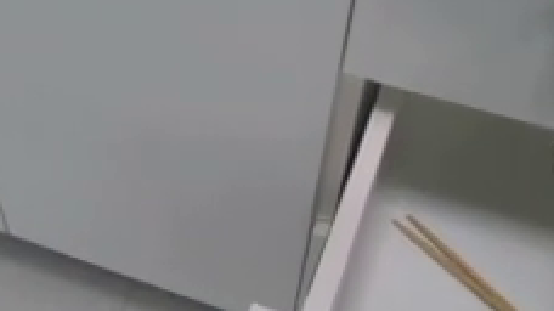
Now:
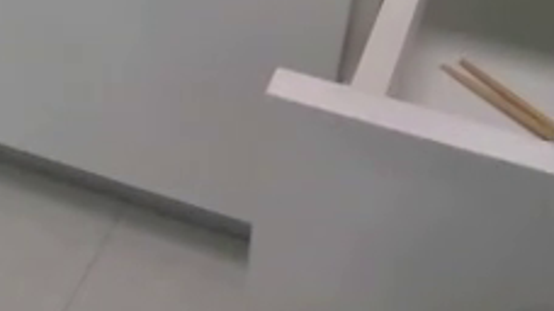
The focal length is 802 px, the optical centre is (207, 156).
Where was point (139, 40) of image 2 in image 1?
[149, 181]
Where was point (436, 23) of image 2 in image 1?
[388, 185]
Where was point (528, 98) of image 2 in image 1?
[459, 250]
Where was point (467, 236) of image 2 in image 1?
out of view
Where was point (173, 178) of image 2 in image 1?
[175, 277]
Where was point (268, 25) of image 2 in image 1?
[254, 181]
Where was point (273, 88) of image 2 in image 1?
out of view
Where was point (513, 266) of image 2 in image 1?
out of view
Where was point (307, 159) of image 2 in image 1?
out of view
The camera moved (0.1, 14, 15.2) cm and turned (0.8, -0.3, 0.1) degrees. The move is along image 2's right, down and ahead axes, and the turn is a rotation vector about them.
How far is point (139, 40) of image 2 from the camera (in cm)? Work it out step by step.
Match in image 1: (149, 181)
Lens distortion: small
With the camera's turn undone = (149, 181) rotated by (-0.8, 0.3, -0.1) degrees = (153, 192)
Disparity in y = 192 - 40 = 152 px
Pixels from centre = 192 - 156 = 36 px
Depth = (focal length * move down - pixels from centre * move ahead) / disparity = (802 * 14 - 36 * 15.2) / 152 = (11228 - 547.2) / 152 = 10680.8 / 152 = 70.3 cm
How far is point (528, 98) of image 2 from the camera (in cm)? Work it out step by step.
Match in image 1: (459, 250)
Lens distortion: small
With the camera's turn undone = (459, 250) rotated by (-0.8, 0.3, -0.1) degrees = (464, 261)
Disparity in y = 261 - 98 = 163 px
Pixels from centre = 261 - 156 = 105 px
Depth = (focal length * move down - pixels from centre * move ahead) / disparity = (802 * 14 - 105 * 15.2) / 163 = (11228 - 1596) / 163 = 9632 / 163 = 59.1 cm
